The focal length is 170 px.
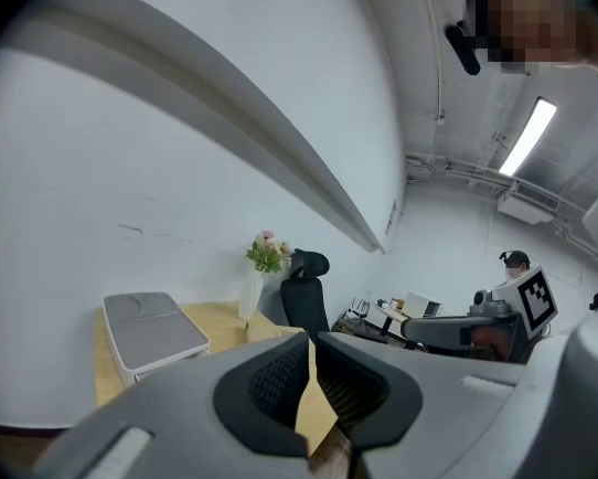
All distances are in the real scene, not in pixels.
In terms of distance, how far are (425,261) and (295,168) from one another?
327.1 centimetres

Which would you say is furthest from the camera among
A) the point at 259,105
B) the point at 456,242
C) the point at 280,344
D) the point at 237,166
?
the point at 456,242

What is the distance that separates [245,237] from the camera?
74.0 centimetres

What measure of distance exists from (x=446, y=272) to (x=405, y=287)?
882mm

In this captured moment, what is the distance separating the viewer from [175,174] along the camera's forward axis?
1.499 ft

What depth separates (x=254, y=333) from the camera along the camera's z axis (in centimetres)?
49.3

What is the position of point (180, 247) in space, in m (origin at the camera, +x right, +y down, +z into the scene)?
(-0.415, 0.023, 0.523)

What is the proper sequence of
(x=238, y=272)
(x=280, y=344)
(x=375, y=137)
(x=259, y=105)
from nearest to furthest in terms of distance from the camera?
(x=280, y=344), (x=259, y=105), (x=238, y=272), (x=375, y=137)

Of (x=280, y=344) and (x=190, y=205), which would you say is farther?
(x=190, y=205)

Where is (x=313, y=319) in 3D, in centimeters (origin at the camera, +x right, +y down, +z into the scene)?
(9.1, 51.5, 99.3)

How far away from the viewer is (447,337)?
0.115 m

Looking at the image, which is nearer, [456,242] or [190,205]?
[190,205]

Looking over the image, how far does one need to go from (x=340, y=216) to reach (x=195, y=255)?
1.183 meters

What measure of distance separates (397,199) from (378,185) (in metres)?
1.441

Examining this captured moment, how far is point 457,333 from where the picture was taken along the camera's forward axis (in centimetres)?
11.0

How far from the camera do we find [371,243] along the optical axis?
8.293 feet

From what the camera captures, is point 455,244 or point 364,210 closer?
point 364,210

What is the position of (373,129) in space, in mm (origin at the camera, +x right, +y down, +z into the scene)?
(584, -906, 1155)

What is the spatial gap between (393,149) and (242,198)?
2017 mm

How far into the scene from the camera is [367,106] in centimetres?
99.0

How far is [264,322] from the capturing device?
658 millimetres

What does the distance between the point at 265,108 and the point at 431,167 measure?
3.399m

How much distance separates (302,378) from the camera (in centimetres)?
8.5
